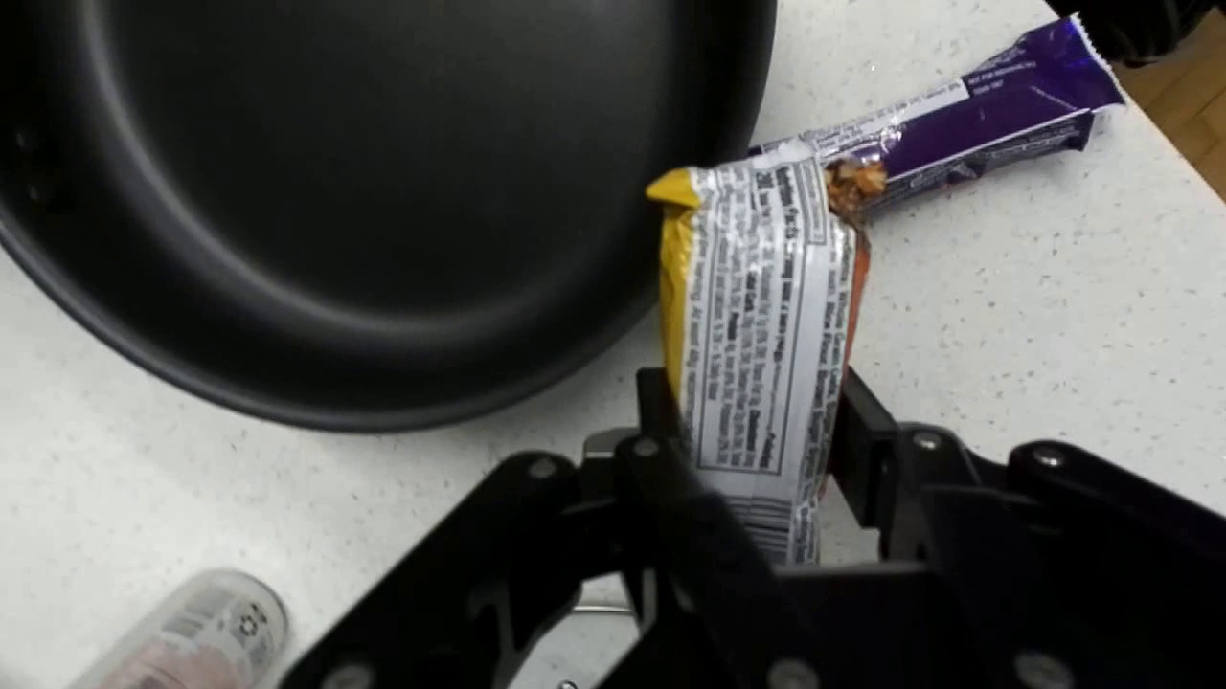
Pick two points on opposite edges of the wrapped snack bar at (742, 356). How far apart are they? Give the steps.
Real size ≈ 3.8 cm
Edge pixels: (665, 364), (850, 347)
Size in the image = √((850 − 665)² + (364 − 347)²) = 186 px
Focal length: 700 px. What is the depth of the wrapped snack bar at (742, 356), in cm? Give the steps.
Depth = focal length × real size ÷ size in the image = 700 × 3.8 ÷ 186 = 14.3 cm
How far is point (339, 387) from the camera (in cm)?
26.8
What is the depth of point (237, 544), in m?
0.334
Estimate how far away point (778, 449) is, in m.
0.150
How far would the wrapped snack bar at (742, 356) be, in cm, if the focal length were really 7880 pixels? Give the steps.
Depth = focal length × real size ÷ size in the image = 7880 × 3.8 ÷ 186 = 161.0 cm
